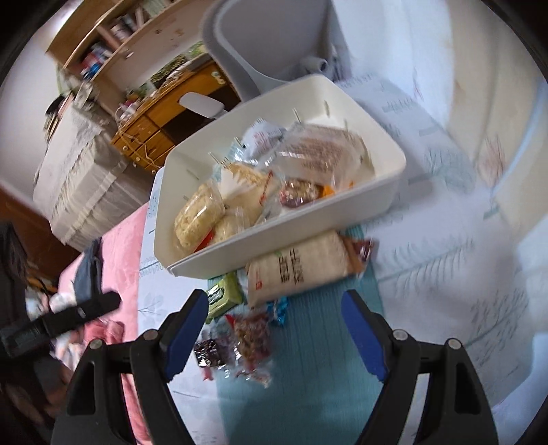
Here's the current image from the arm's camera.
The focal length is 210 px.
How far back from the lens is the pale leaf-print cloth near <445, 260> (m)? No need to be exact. 0.19
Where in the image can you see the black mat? no black mat in view
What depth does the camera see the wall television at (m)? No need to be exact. not visible
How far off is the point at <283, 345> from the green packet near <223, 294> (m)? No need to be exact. 0.11
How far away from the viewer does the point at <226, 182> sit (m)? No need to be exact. 0.33
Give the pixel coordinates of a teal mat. <308, 383>
